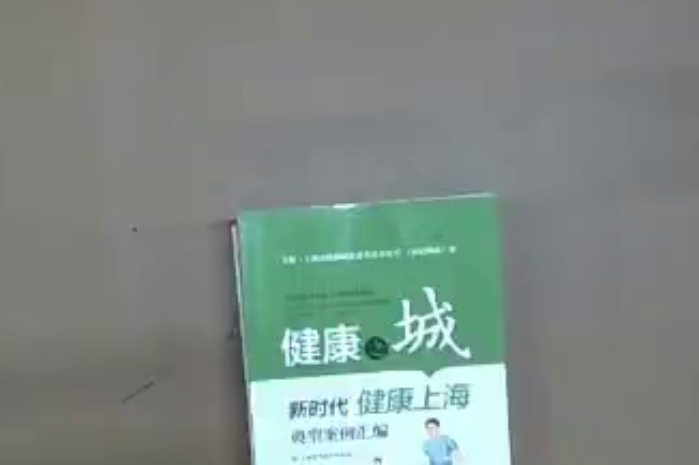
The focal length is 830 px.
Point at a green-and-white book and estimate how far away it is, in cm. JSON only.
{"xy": [376, 384], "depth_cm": 55.5}
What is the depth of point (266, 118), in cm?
58.8
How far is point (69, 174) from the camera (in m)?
0.586
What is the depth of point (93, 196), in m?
0.587
